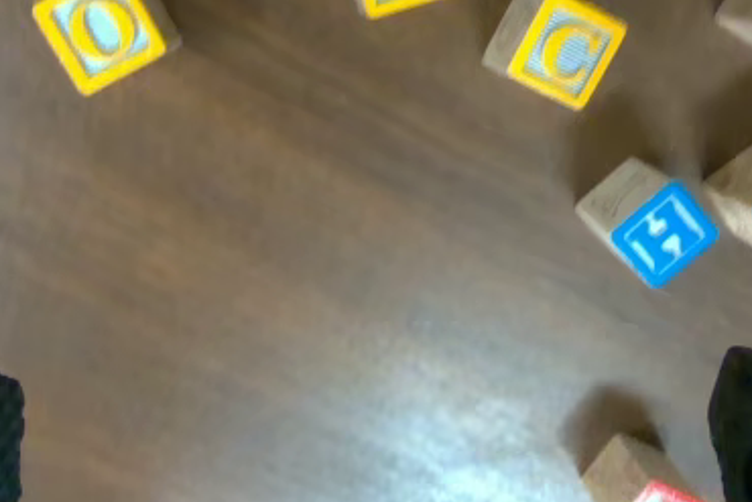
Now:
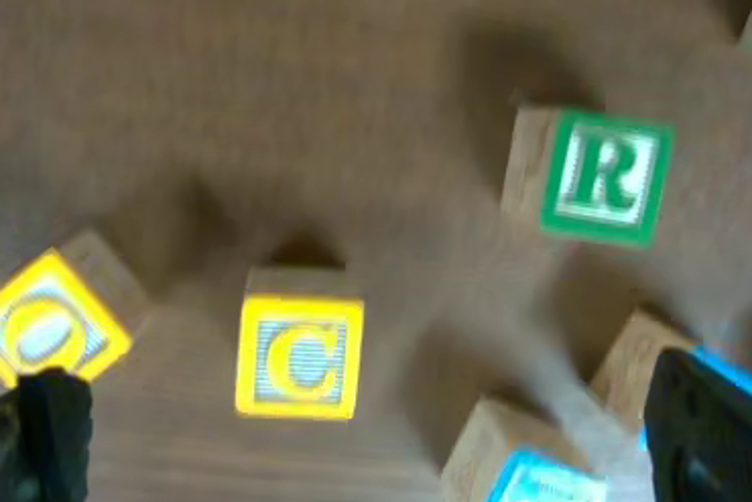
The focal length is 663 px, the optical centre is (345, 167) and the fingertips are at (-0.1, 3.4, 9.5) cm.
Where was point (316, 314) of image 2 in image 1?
[592, 21]
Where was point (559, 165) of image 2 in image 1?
out of view
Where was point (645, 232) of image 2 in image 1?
out of view
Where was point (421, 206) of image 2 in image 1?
out of view
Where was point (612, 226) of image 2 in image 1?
out of view
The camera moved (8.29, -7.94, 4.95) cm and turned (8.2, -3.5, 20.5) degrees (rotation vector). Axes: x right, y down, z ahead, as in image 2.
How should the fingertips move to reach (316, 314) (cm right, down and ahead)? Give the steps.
Same point in image 1: (592, 21)
Lens distortion: small
Corrected for the turn = (592, 21) rotated by (-8.2, 3.5, -20.5) degrees = (580, 31)
Shift in y = 31 - 314 = -283 px
Pixels from centre = 31 - 167 = -136 px
Depth = (focal length × move down - pixels from centre × move ahead) / shift = (663 × (-7.94) - (-136) × 4.95) / (-283) = (-5264.22 - (-673.2)) / (-283) = -4591.02 / (-283) = 16.2 cm
Right of the camera = (x - centre x) × depth / focal length = (316 - 345) × 16.2 / 663 = -0.7 cm
Down from the camera = (y - centre y) × depth / focal length = (314 - 167) × 16.2 / 663 = 3.6 cm
From the fingertips = (right, down, depth) - fingertips = (-0.7, 3.6, 16.2) - (-0.1, 3.4, 9.5) = (-0.6, 0.2, 6.7) cm
If I closed now, would that point be between the fingertips? no
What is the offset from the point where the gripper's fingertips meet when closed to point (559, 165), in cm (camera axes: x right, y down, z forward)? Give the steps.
Same point in image 1: out of view, so can't triangulate
Depth by eye ≈ 16.2 cm
Right of the camera = (x - centre x) × depth / focal length = (559 - 345) × 16.2 / 663 = 5.2 cm
Down from the camera = (y - centre y) × depth / focal length = (165 - 167) × 16.2 / 663 = 0.0 cm
From the fingertips = (right, down, depth) - fingertips = (5.2, 0.0, 16.2) - (-0.1, 3.4, 9.5) = (5.3, -3.4, 6.7) cm
If I closed now, would that point be between the fingertips? no
